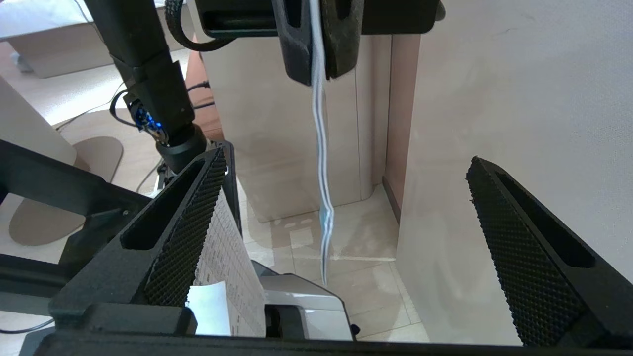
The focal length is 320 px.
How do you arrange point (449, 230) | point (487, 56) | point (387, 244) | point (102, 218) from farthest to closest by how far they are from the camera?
1. point (387, 244)
2. point (449, 230)
3. point (102, 218)
4. point (487, 56)

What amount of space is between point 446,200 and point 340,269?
61.5cm

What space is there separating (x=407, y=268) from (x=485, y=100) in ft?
1.935

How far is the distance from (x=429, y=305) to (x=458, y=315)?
163 mm

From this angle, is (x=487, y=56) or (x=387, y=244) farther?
(x=387, y=244)

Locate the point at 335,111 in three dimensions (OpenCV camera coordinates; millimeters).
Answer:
(43, -177, 813)

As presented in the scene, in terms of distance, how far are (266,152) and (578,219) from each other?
0.769m

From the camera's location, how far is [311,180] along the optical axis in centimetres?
104.3

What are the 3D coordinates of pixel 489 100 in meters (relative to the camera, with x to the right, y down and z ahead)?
(0.174, -0.082, 0.321)

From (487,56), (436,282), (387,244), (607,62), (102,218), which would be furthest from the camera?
(387,244)

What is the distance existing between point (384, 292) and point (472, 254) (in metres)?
0.539

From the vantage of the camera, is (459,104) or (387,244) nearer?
(459,104)

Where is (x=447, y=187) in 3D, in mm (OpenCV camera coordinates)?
(191, 9, 470)

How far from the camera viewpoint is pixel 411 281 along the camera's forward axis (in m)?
0.814

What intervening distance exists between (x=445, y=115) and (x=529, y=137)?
150 mm

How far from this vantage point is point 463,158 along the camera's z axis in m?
0.405

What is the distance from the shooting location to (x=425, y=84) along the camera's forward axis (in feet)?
1.514

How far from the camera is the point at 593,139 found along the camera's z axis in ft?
0.722

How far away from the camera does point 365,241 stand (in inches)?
41.93

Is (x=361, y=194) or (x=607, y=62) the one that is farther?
(x=361, y=194)

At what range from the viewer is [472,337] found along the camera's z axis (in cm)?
52.5

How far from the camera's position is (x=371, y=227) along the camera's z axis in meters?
1.091

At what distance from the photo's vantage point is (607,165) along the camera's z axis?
0.215 meters
